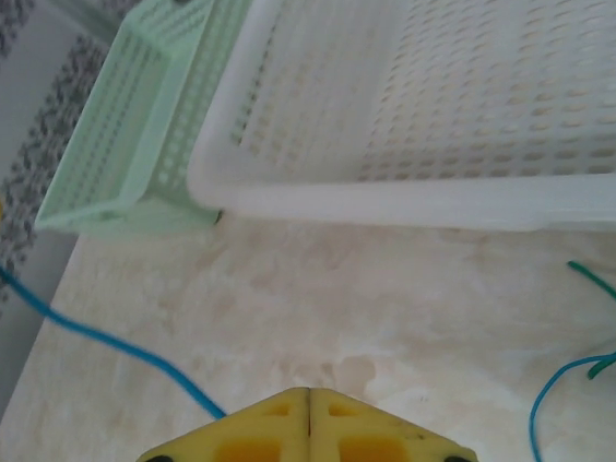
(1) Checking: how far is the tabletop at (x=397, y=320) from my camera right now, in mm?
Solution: Maybe 250 mm.
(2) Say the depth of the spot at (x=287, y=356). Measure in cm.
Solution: The depth is 29.1 cm.
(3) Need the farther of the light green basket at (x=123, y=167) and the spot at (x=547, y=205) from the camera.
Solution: Probably the light green basket at (x=123, y=167).
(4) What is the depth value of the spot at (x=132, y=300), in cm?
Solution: That's 45.3 cm.
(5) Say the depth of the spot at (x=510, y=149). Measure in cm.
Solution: It's about 24.3 cm away.
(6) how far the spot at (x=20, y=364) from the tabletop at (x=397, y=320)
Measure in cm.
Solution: My estimate is 61.2 cm.
